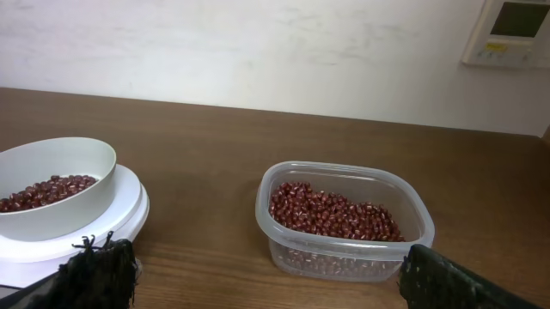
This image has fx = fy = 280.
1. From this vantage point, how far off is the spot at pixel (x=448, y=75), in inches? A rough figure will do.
approx. 22in
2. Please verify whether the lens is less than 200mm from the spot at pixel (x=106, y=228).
no
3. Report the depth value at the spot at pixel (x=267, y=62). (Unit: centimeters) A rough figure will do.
approx. 57cm
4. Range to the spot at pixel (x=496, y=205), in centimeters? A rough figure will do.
approx. 40cm
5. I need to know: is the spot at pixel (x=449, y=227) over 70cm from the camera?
no
